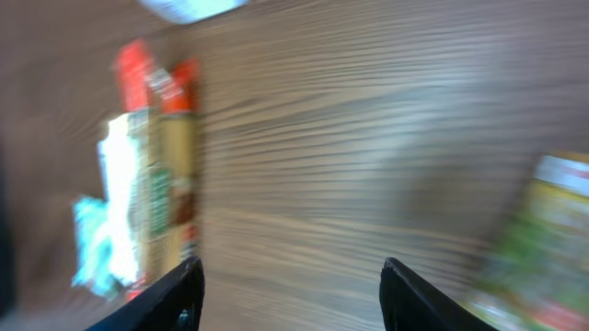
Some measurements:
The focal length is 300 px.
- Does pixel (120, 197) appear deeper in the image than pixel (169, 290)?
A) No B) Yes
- B) Yes
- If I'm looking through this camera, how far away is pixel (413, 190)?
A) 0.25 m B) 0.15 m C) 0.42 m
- A) 0.25 m
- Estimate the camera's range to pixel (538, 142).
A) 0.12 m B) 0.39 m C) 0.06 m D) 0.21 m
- D) 0.21 m
